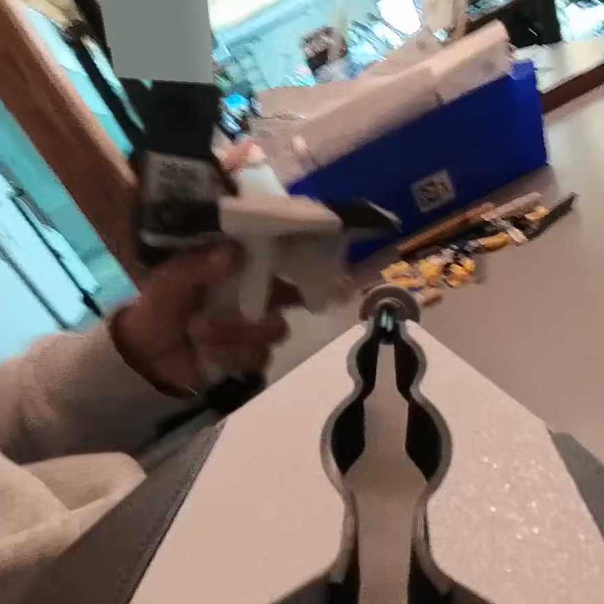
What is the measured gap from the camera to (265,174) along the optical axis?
2.453ft

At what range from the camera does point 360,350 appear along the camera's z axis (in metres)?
0.117

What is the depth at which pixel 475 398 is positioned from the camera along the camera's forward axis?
9.7 cm

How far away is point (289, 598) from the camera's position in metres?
0.064

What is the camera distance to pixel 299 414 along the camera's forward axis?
0.320 feet

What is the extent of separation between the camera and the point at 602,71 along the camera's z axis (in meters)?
0.797

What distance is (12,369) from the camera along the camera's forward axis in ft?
1.278
